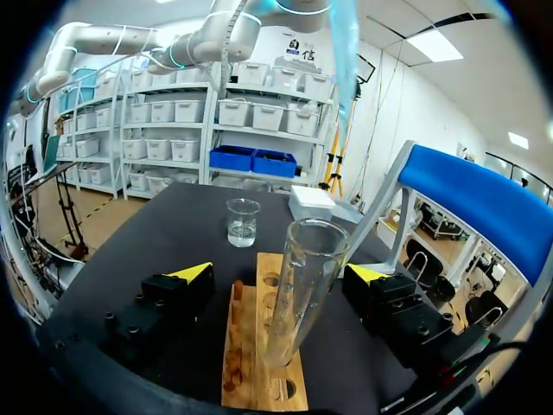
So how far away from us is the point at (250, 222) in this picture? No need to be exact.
Close to 34 centimetres.
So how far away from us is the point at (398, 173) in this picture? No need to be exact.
Close to 24 centimetres.
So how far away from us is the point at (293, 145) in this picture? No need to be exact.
Close to 219 centimetres.
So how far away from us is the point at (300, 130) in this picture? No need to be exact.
Close to 160 centimetres.
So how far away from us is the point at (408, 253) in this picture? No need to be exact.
Close to 90 centimetres.
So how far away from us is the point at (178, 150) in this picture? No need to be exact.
Close to 163 centimetres.
